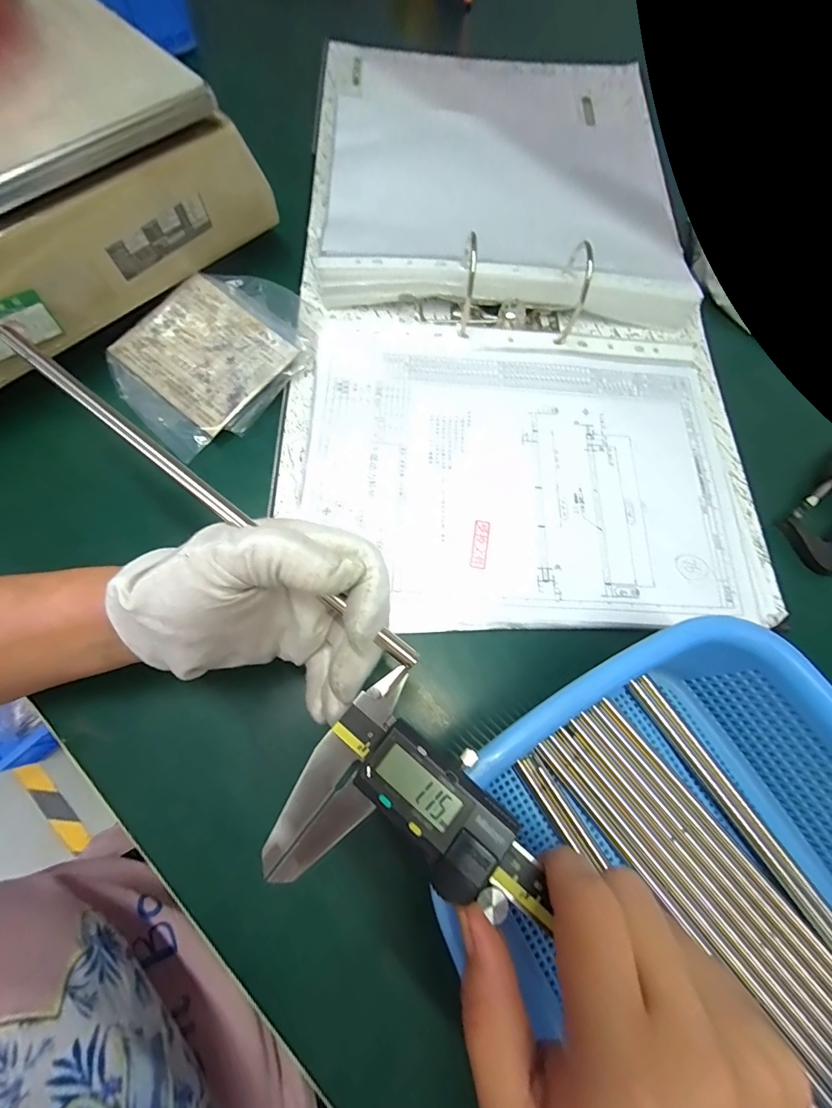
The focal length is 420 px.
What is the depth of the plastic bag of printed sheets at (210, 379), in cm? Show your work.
Edge pixels: (146, 428), (298, 296)
Physical size ≈ 15.0 cm
Size in the image = √((298 - 146)² + (428 - 296)²) = 201 px
Distance = focal length × physical size / size in the image = 420 × 15.0 / 201 = 31.3 cm
